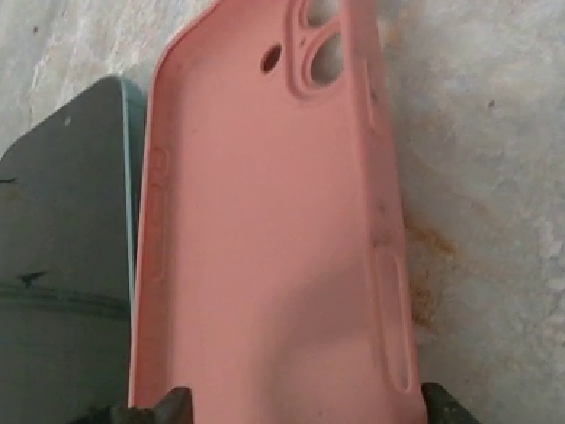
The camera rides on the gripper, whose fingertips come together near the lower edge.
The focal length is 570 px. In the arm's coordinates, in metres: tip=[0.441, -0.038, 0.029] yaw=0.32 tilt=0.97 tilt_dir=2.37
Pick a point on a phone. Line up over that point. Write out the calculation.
Phone: at (57, 295)
Going straight down, the gripper lands at: (322, 416)
Gap right in the picture ~ -0.092 m
Gap up in the picture ~ 0.034 m
Picture right, in the arm's axes = (cos(yaw), sin(yaw)) = (cos(0.32), sin(0.32)) = (0.949, 0.315)
Picture up, in the arm's axes = (-sin(yaw), cos(yaw)) = (-0.315, 0.949)
Move = gap right * picture right + gap up * picture up = -0.092 * (0.949, 0.315) + 0.034 * (-0.315, 0.949) = (-0.098, 0.003) m
Goal = tip + move = (0.441, -0.038) + (-0.098, 0.003) = (0.343, -0.035) m
Distance to move = sqrt((-0.098)**2 + 0.003**2) = 0.098 m
Lined up before the move (within 0.02 m)? 0.098 >= 0.02, so no
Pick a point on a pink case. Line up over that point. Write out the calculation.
Pink case: at (260, 266)
Going straight down, the gripper lands at: (322, 416)
Gap right in the picture ~ -0.017 m
Gap up in the picture ~ 0.031 m
Picture right, in the arm's axes = (cos(yaw), sin(yaw)) = (cos(0.32), sin(0.32)) = (0.949, 0.315)
Picture up, in the arm's axes = (-sin(yaw), cos(yaw)) = (-0.315, 0.949)
Move = gap right * picture right + gap up * picture up = -0.017 * (0.949, 0.315) + 0.031 * (-0.315, 0.949) = (-0.026, 0.024) m
Goal = tip + move = (0.441, -0.038) + (-0.026, 0.024) = (0.415, -0.014) m
Distance to move = sqrt((-0.026)**2 + 0.024**2) = 0.035 m
Lined up before the move (within 0.02 m)? 0.035 >= 0.02, so no
